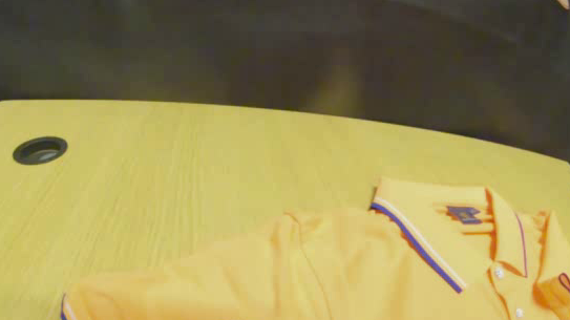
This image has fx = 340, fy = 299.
- Judging by depth only, is the point at column 98, row 143 nearer to the viewer than the point at column 105, row 269?
= no
- Judging by depth only, is the point at column 359, row 215 nearer to the viewer than the point at column 144, row 69?
= yes
- Judging by depth only, is the point at column 245, row 196 nearer to the viewer than the point at column 309, row 147?
= yes
- Need depth of the point at column 277, row 82 from the camera. (in centimetres)
= 44.9
